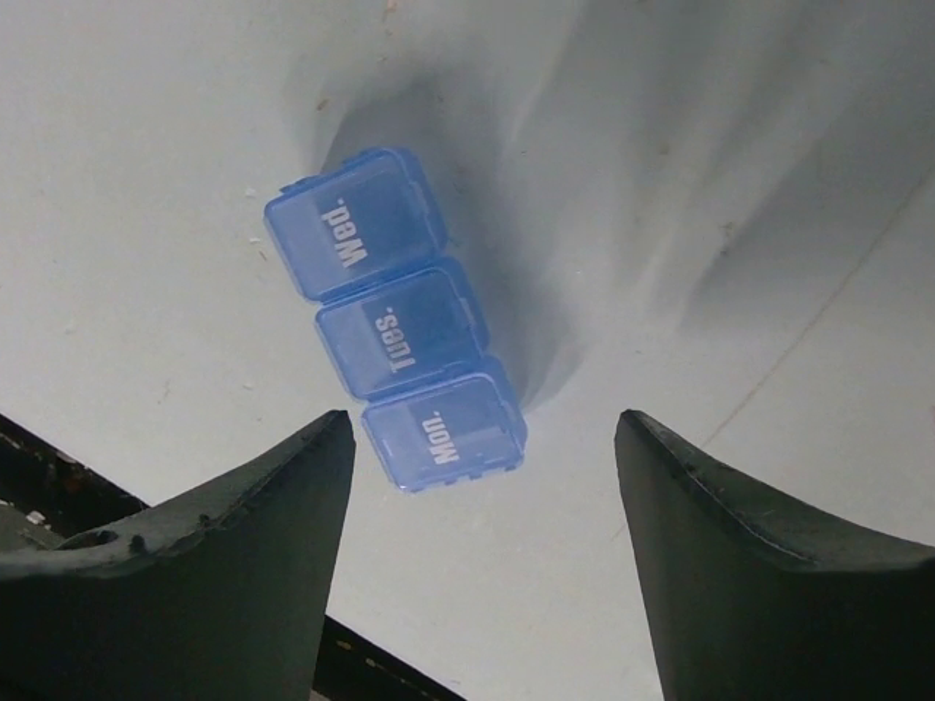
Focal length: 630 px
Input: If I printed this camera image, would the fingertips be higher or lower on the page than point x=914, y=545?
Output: Higher.
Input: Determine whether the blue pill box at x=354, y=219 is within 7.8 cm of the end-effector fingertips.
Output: Yes.
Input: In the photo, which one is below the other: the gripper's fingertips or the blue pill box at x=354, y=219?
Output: The gripper's fingertips.
